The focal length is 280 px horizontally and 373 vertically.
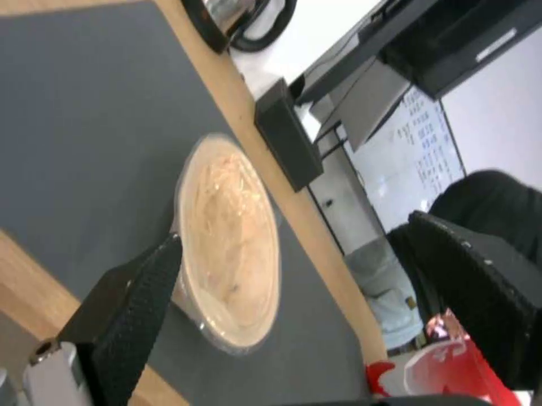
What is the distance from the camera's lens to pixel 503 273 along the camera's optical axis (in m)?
0.075

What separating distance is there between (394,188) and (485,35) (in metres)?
2.245

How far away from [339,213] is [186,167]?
10.107ft

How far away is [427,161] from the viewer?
2631 millimetres

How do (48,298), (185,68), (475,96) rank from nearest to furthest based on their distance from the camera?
(48,298), (185,68), (475,96)

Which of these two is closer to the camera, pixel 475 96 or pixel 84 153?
pixel 84 153

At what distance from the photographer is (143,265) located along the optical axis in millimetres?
89

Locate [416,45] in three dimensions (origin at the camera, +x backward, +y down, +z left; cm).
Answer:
(-78.2, -34.6, -41.9)

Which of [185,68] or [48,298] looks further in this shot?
[185,68]

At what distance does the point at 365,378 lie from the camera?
0.687 meters

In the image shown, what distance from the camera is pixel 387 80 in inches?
62.12

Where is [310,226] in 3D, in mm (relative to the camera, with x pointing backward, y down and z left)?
(-766, 42, -113)

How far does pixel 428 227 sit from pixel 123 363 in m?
0.107

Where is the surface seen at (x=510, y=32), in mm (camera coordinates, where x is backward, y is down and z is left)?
(-639, -305, -561)

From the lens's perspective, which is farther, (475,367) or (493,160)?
(493,160)

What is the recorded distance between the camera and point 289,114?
2.153 feet

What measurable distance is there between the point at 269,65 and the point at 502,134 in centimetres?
269.8

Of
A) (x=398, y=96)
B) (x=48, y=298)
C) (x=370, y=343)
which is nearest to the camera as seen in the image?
(x=48, y=298)

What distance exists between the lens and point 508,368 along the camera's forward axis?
0.242ft

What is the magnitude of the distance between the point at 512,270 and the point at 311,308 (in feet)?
1.606

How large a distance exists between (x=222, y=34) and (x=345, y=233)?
2.908m

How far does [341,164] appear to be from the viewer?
2.959 meters

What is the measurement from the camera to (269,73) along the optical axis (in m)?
0.730
